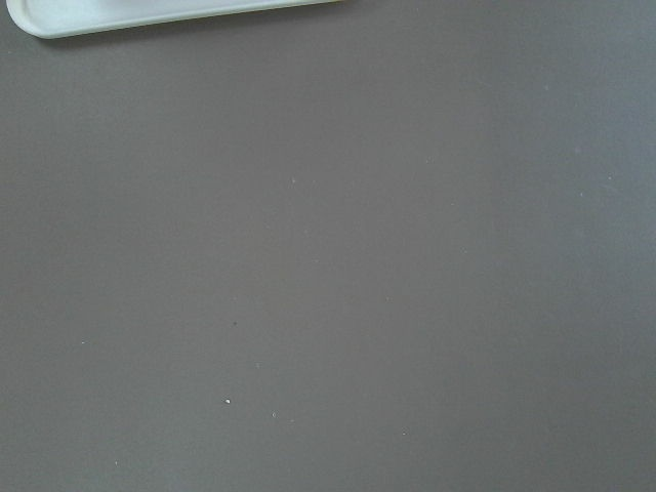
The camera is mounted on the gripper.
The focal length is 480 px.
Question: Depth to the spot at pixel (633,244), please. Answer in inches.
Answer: 14.2 inches

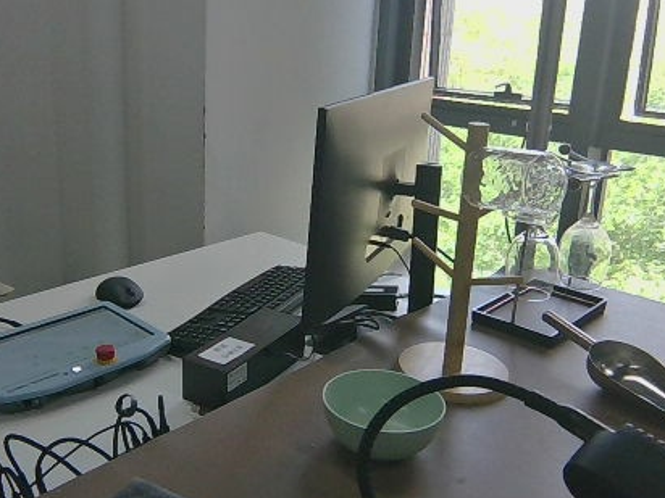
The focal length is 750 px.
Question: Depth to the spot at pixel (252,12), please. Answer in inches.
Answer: 100.6 inches

